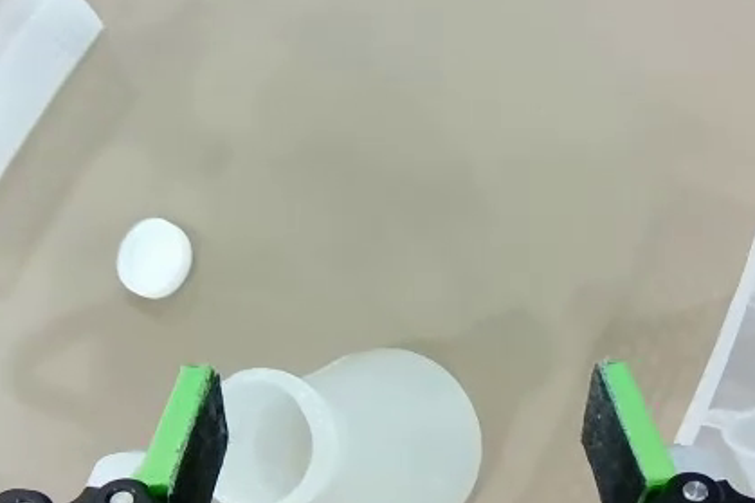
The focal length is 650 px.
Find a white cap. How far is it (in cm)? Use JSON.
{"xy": [155, 256], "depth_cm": 41.0}
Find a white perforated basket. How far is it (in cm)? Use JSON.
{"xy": [2, 6], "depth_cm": 59.0}
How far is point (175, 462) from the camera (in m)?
0.101
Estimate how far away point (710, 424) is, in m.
0.295
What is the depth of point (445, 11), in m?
0.431
